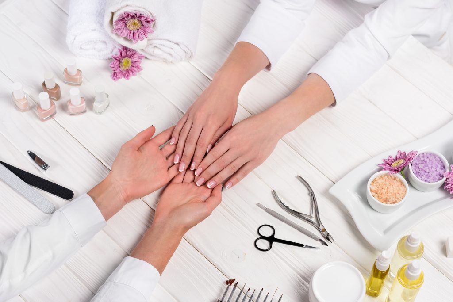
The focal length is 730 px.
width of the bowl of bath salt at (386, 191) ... 6 centimetres.
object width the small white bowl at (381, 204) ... 6 centimetres.
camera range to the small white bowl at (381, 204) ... 110 centimetres.
